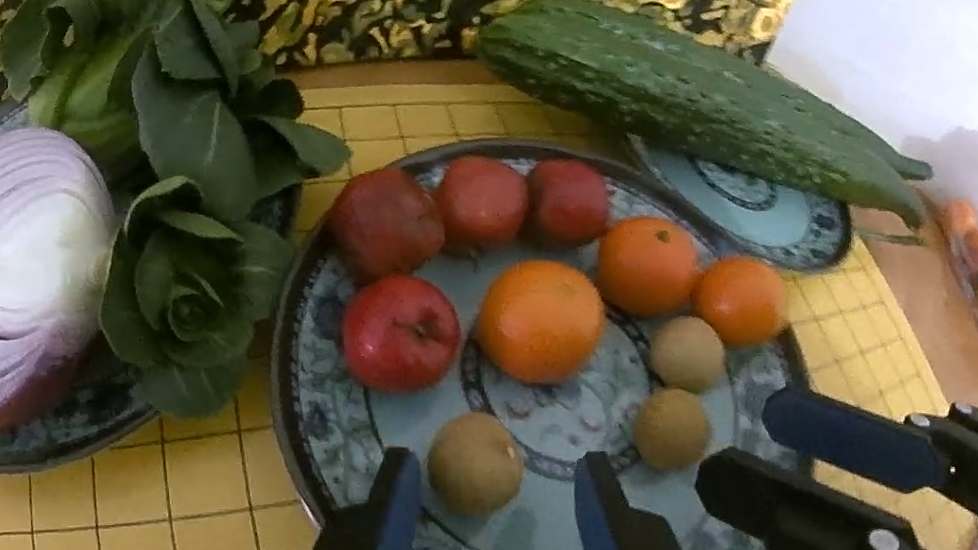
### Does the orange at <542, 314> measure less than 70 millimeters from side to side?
Yes

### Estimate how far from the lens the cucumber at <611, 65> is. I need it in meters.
Approximately 0.187 meters

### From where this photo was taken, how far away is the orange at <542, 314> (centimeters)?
Approximately 14.2 centimeters

